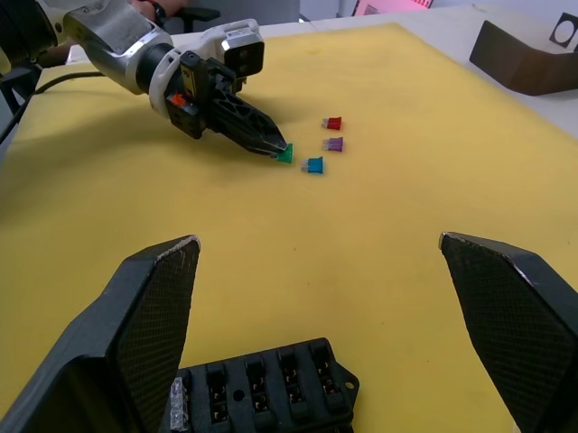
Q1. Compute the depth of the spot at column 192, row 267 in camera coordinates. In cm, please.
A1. From the lens, the spot at column 192, row 267 is about 9.9 centimeters away.

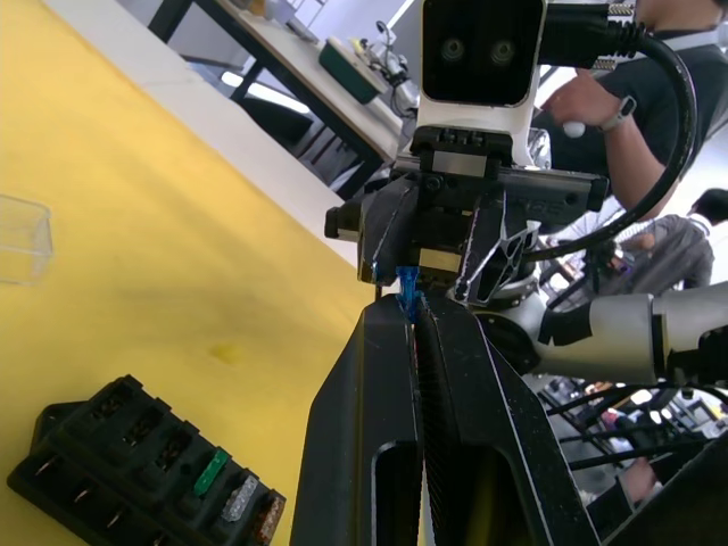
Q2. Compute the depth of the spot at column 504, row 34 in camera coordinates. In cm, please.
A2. From the lens, the spot at column 504, row 34 is about 14.3 centimeters away.

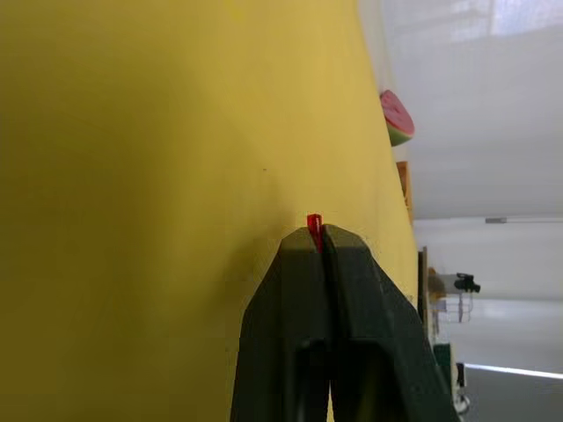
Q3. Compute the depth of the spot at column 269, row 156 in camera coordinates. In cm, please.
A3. From the lens, the spot at column 269, row 156 is about 11.5 centimeters away.

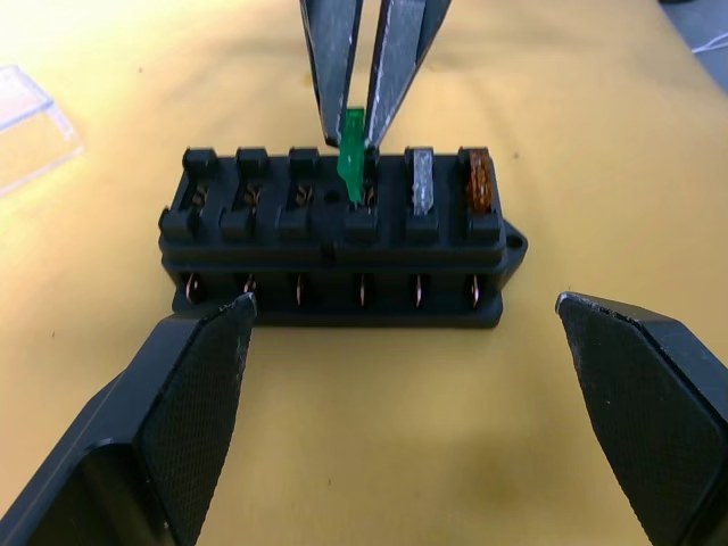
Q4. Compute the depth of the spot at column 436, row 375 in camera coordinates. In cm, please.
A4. From the lens, the spot at column 436, row 375 is about 12.2 centimeters away.

